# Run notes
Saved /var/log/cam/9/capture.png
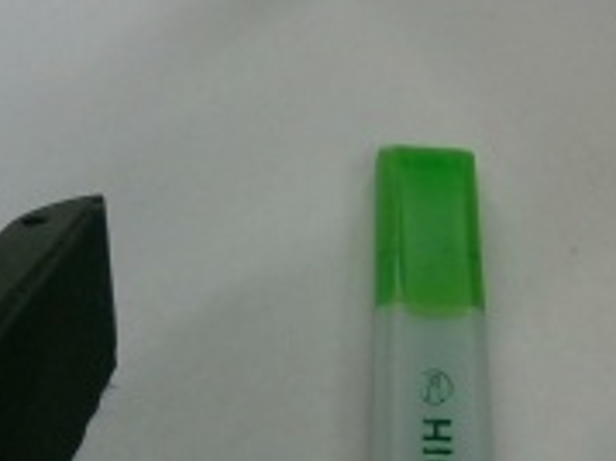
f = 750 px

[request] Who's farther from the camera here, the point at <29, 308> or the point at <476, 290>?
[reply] The point at <476, 290>
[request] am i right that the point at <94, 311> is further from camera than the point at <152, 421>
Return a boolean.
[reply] False
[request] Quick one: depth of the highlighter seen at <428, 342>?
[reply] About 15.8 cm
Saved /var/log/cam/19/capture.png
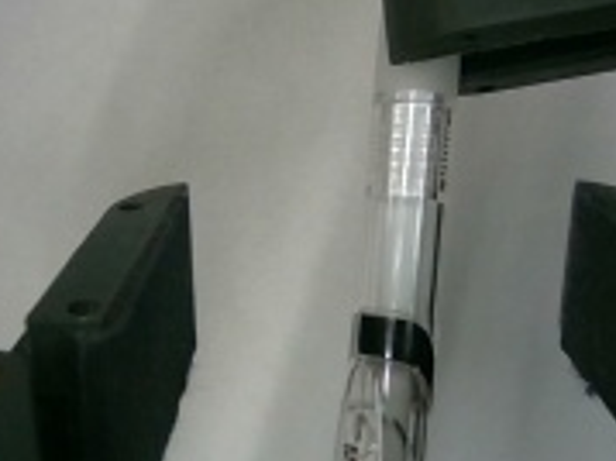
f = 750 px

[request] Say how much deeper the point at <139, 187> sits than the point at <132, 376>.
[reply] About 11.0 cm
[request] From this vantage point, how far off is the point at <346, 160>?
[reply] About 19.1 cm
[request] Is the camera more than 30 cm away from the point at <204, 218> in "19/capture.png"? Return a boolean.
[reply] False
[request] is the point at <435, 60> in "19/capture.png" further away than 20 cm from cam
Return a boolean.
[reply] False
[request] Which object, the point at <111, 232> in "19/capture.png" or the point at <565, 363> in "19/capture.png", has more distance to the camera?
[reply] The point at <565, 363> in "19/capture.png"
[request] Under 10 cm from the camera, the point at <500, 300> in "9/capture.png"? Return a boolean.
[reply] False
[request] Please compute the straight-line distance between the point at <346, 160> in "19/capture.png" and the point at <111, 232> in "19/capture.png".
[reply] About 10.8 cm
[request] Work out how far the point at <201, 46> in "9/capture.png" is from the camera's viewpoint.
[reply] About 20.1 cm
